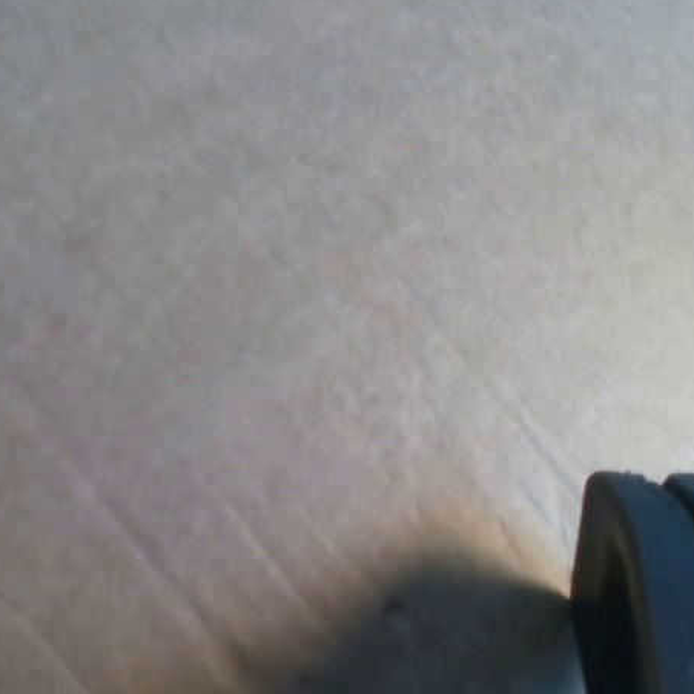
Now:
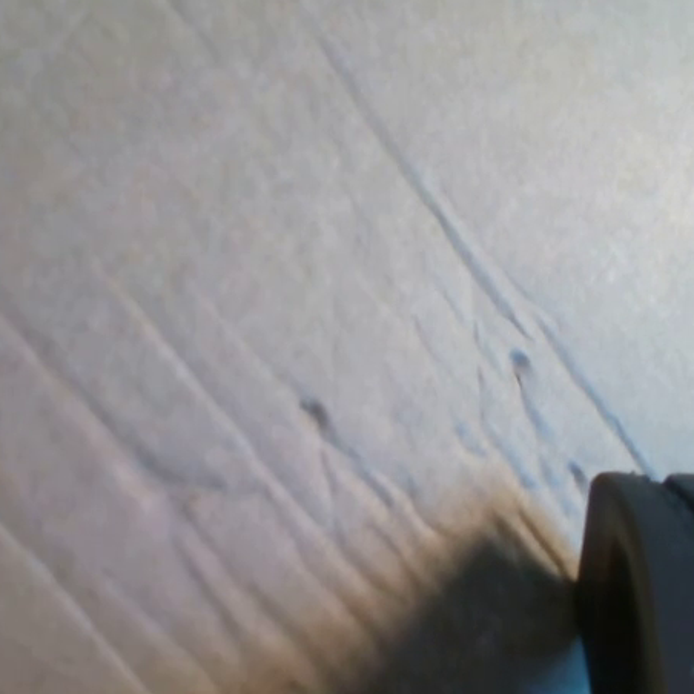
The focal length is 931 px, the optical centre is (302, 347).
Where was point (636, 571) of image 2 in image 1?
on the gripper
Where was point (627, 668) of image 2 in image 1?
on the gripper
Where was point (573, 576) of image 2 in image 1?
on the gripper
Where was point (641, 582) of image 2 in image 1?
on the gripper
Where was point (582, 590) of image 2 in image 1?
on the gripper
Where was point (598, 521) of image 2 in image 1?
on the gripper
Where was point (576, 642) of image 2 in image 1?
on the gripper
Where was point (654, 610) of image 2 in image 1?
on the gripper
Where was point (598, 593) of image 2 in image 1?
on the gripper
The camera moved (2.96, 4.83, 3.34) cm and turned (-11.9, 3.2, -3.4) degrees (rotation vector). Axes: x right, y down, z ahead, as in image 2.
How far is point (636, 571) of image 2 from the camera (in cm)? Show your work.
Same point in image 1: it moves with the camera, so can't triangulate
Estimated depth ≈ 9.3 cm
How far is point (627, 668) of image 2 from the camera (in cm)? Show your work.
Same point in image 1: it moves with the camera, so can't triangulate
Estimated depth ≈ 9.6 cm
